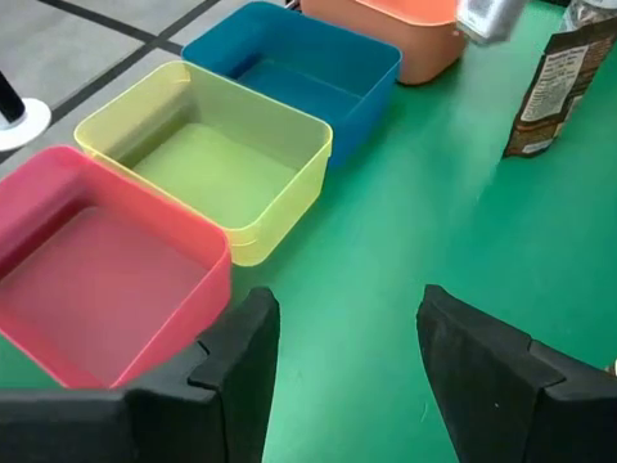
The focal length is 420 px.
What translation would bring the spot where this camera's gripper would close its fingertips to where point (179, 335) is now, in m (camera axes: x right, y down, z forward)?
(-0.093, 0.046, 0.156)

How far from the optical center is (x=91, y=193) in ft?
1.19

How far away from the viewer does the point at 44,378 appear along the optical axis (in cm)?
29.1

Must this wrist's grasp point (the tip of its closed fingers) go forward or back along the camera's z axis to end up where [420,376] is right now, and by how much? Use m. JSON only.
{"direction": "forward", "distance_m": 0.178}

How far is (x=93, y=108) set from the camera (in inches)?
67.06

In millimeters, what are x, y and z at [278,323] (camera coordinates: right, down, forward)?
(-7, 20, 93)

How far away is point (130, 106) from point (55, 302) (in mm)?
178

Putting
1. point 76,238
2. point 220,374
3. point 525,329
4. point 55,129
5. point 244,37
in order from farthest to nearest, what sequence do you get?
point 55,129 → point 244,37 → point 76,238 → point 525,329 → point 220,374

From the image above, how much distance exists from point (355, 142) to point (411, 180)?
64mm

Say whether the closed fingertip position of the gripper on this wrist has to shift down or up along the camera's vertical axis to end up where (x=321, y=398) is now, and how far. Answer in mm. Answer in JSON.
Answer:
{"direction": "down", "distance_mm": 92}

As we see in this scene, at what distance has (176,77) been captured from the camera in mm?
392

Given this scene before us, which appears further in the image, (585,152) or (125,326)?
(585,152)

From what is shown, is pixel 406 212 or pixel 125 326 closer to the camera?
pixel 125 326

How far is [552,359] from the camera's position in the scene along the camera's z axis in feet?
0.22

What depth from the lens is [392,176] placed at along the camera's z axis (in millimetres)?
391

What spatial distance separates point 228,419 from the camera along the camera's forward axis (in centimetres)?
6.1

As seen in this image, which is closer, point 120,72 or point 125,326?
point 125,326

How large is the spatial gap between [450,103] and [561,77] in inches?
4.89

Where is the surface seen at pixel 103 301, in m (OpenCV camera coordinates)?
(-0.159, 0.054, 0.321)

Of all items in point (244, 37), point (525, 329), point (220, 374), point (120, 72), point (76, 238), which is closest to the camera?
point (220, 374)

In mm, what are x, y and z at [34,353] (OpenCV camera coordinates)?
(-170, 75, 255)

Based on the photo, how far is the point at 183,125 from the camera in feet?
1.40

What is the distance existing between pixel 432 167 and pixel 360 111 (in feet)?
0.30

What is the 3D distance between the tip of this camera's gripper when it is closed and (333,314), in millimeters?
210

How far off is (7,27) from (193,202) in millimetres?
2408

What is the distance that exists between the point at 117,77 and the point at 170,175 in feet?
5.61

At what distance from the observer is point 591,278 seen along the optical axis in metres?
0.33
